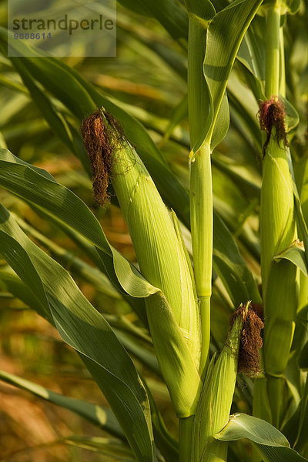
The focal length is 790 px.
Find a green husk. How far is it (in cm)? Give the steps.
Pixel: (153, 259)
Endpoints: (105, 113), (190, 413)
Span in pixels = √((190 − 105)² + (413 − 113)²) = 312 px
Real span ≈ 26.0 cm
Distance from the camera = focal length × real span / span in pixels = 790 × 26.0 / 312 = 65.8 cm
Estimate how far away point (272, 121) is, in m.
0.724
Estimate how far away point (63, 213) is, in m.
0.649
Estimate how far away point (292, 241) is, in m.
0.726
